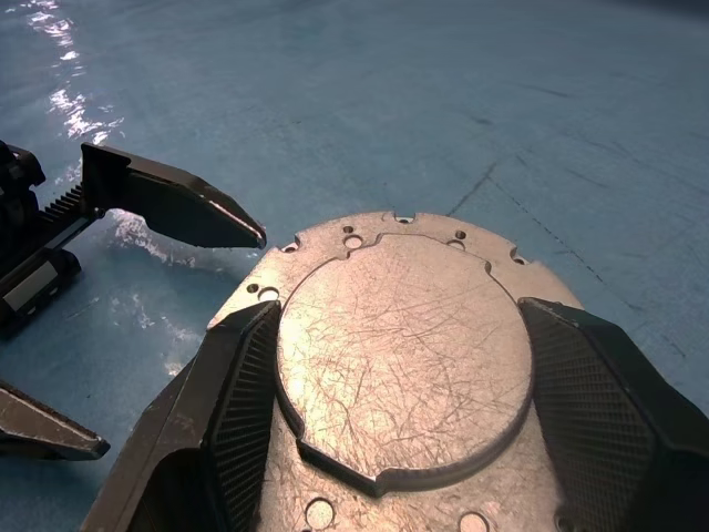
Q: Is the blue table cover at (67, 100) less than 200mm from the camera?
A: No.
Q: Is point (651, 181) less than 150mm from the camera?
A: No.
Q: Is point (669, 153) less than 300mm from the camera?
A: Yes.
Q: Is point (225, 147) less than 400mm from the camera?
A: Yes.
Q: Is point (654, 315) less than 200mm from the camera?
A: Yes.
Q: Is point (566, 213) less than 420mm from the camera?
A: Yes.
